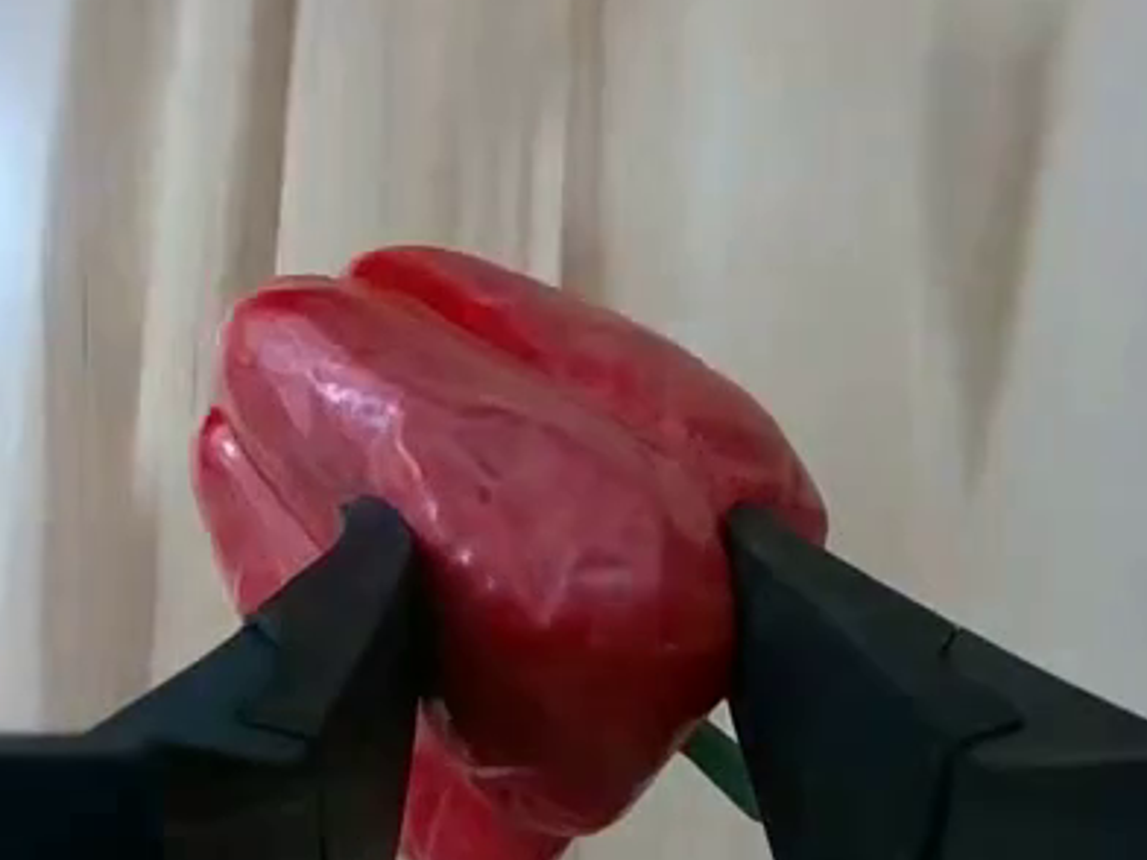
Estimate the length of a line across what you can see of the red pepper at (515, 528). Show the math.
Actual size ≈ 6.7 cm
Edge pixels: (342, 276), (670, 753)
Size in pixels = √((670 - 342)² + (753 - 276)²) = 579 px
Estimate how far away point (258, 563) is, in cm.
12.2
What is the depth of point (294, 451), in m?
0.11
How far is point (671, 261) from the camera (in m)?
0.25
